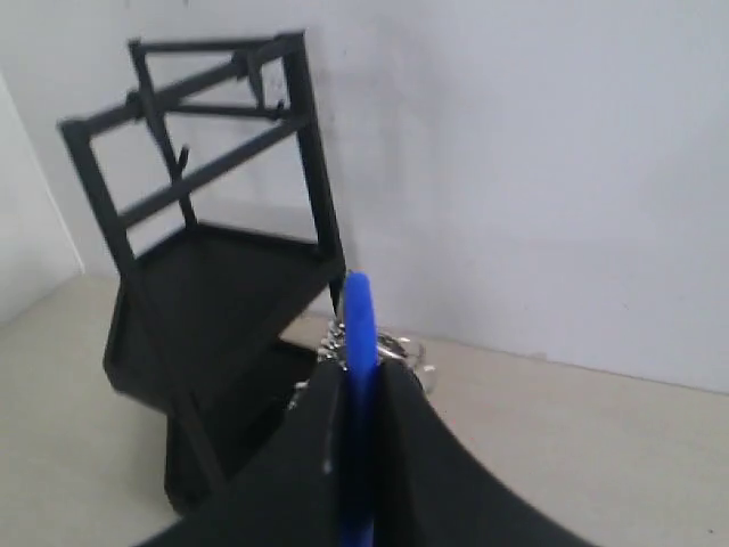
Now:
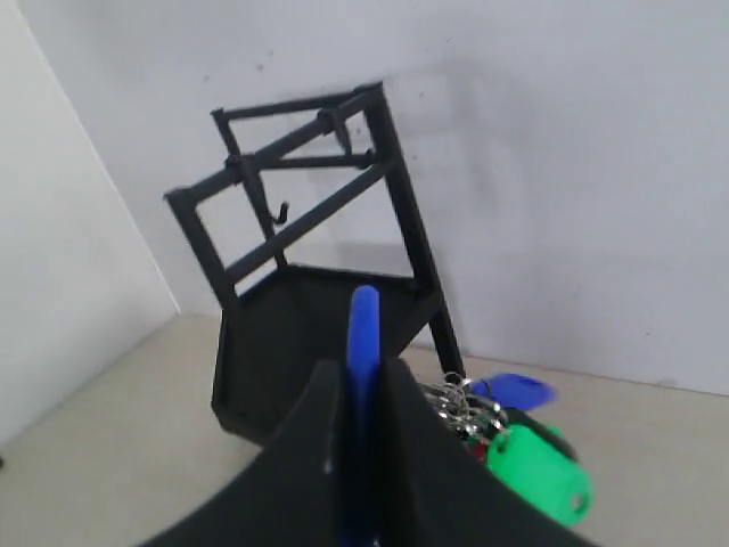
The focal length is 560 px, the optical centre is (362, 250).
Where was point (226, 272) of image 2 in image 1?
[119, 216]
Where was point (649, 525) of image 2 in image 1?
[509, 476]
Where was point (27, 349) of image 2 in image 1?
out of view
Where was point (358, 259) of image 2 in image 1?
[270, 221]
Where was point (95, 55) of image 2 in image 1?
out of view
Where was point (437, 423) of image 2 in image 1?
on the gripper
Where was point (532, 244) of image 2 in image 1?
[433, 218]
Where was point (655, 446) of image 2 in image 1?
[523, 407]
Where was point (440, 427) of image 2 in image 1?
on the gripper
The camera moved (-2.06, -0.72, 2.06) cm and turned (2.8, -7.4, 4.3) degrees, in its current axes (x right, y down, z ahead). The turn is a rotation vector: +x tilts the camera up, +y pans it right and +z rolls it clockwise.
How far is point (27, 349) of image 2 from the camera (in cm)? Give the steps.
In image 1: out of view, so can't triangulate
Depth ~ 89.5 cm
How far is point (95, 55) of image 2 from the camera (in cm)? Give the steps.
In image 1: out of view, so can't triangulate
Depth ~ 79.5 cm
